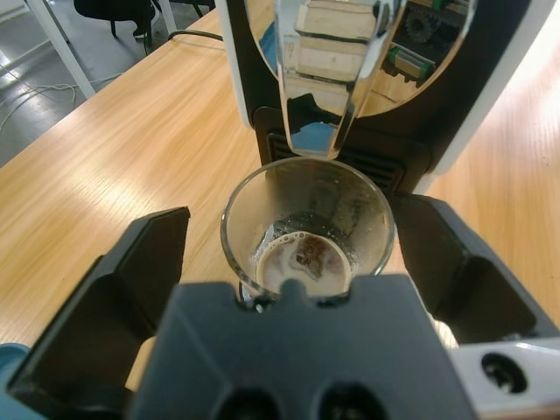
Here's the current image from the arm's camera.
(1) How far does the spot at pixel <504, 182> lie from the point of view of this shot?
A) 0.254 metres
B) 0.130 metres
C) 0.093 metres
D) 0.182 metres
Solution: A)
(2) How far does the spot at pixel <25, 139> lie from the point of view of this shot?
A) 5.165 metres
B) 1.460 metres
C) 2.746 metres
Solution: B)
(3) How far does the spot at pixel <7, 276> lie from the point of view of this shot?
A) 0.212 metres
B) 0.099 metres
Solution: A)
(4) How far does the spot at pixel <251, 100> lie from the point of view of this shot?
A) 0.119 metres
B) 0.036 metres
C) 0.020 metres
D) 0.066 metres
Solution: A)
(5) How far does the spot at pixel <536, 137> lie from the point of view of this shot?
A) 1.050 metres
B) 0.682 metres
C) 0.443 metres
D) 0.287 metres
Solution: D)
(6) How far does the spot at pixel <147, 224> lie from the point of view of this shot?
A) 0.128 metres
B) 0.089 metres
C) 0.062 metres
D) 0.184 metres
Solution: B)
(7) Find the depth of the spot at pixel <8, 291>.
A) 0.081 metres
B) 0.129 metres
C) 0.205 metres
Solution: C)
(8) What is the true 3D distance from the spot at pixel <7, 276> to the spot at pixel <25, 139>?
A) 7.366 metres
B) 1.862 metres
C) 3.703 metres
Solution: B)
